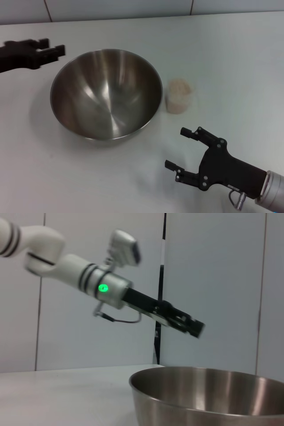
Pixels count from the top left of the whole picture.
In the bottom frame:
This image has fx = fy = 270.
Measured from the camera, pixel <18, 296> is 0.728 m away.
Measured from the camera, pixel <26, 339> is 0.747 m away.
Measured from the camera, the bowl at pixel <209, 397> is 0.436 m away.
Measured from the camera, pixel <103, 284> is 0.493 m away.
Measured from the camera, pixel <131, 339> is 0.934 m away.
Measured from the camera, pixel <18, 418> is 0.425 m away.
Ranking pixel <184, 291> and pixel <89, 404> by depth, the farther comes out as pixel <184, 291>.
